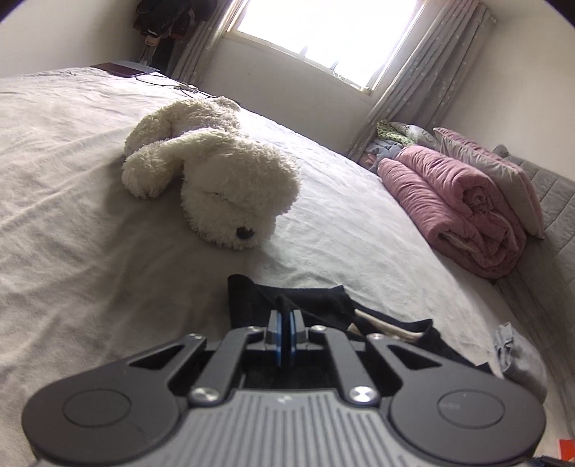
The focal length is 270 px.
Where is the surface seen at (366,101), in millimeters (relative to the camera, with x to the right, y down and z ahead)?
(714, -1299, 1958)

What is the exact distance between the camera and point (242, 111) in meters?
1.048

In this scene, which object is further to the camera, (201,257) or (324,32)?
(324,32)

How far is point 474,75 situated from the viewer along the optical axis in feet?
5.091

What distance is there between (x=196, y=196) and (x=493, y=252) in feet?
3.339

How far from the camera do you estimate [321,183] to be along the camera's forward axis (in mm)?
667

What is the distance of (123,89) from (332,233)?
80.4cm

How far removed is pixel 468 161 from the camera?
849mm

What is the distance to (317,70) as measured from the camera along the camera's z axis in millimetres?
1864

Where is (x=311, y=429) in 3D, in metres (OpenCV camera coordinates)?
(0.006, 0.038, 0.048)

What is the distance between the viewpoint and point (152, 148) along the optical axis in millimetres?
272

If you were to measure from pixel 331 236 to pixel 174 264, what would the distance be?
27.2 centimetres

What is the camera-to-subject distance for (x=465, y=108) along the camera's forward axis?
1.655m

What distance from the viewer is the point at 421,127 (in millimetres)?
1970

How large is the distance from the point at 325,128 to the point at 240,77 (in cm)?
86.1

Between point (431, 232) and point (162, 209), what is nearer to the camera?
point (162, 209)

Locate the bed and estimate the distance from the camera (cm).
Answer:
(90,252), 18.4 cm

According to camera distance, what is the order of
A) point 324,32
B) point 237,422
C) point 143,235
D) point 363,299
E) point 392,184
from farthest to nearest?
point 324,32, point 392,184, point 363,299, point 143,235, point 237,422
